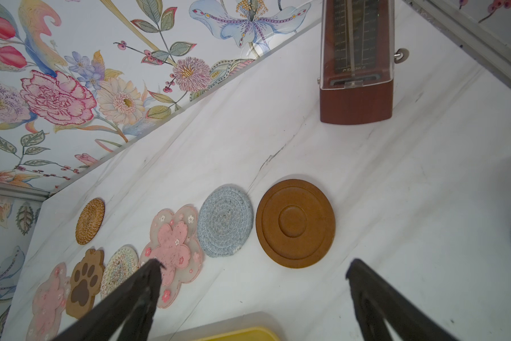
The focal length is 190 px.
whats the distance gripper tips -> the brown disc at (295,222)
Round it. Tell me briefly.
About 0.18 metres straight-line.

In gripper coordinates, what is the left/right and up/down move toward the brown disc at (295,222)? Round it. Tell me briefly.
Move the gripper 0.06 metres right and 0.10 metres down.

